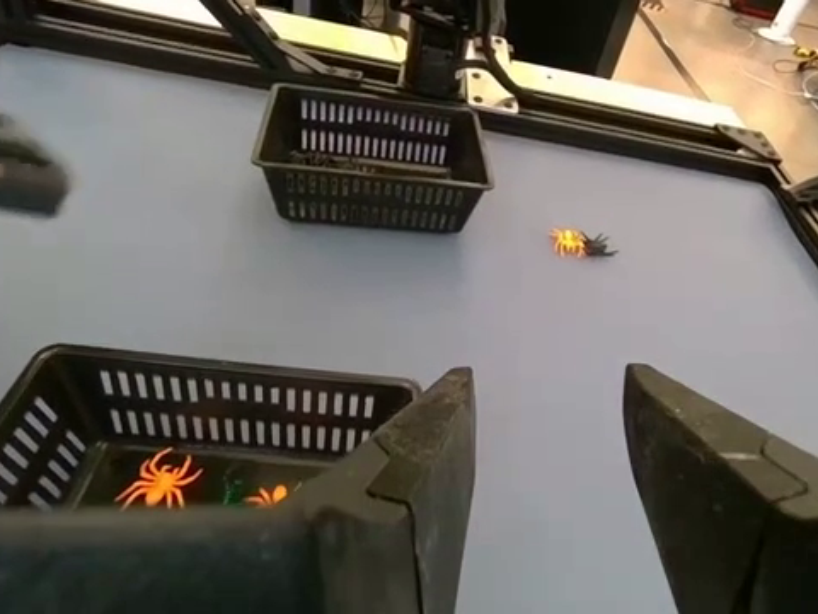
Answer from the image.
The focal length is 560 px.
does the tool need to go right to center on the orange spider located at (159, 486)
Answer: no
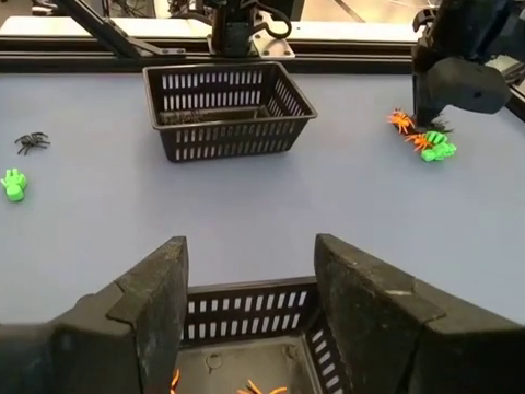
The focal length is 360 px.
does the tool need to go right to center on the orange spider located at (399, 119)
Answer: yes
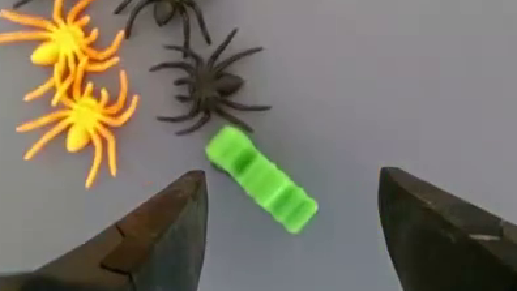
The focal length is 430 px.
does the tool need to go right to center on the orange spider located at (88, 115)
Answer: no
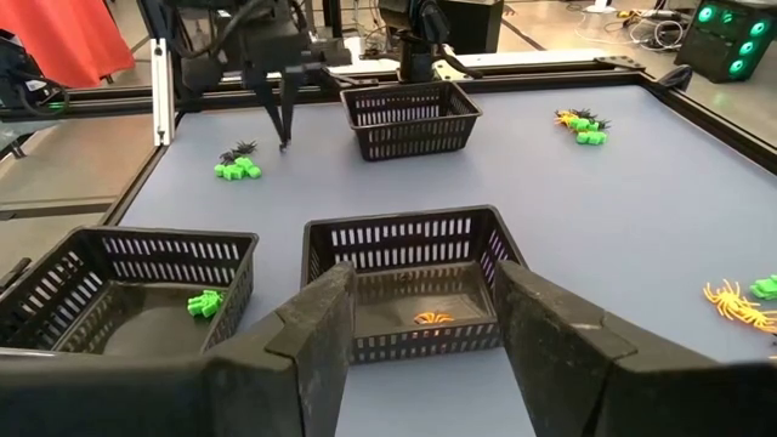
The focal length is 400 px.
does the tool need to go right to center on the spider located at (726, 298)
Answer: yes
